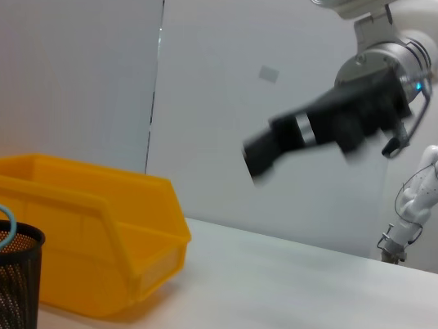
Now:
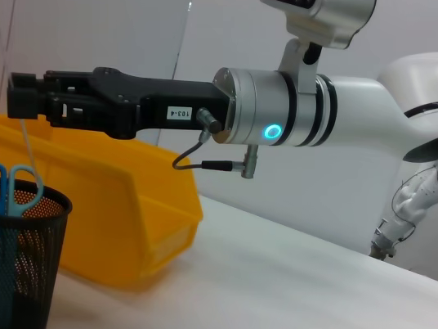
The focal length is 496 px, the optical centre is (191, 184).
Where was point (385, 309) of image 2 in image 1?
[390, 309]
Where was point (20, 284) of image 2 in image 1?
out of view
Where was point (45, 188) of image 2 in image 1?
[18, 225]
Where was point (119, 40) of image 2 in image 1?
[91, 75]
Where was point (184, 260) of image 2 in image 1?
[178, 284]
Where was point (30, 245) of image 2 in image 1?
[4, 282]
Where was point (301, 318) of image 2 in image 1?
[303, 328]
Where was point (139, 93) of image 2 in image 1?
moved
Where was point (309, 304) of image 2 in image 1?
[310, 313]
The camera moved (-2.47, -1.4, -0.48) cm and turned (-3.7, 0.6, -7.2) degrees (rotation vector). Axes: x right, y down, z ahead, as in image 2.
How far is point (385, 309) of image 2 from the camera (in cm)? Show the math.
In image 1: (390, 309)
Lens distortion: small
Corrected for the turn = (390, 309) rotated by (3.7, -0.6, 7.2) degrees = (366, 298)
Disparity in x = 366 - 385 = -19 px
Pixels from centre = 366 - 191 = 175 px
Depth = (focal length * move right - pixels from centre * move ahead) / disparity = (496 * (-2.47) - 175 * (-0.48)) / (-19) = (-1225.12 - (-84)) / (-19) = -1141.12 / (-19) = 60.1 cm
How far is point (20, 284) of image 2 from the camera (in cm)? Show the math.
In image 1: out of view, so can't triangulate
Estimated depth: about 34.9 cm
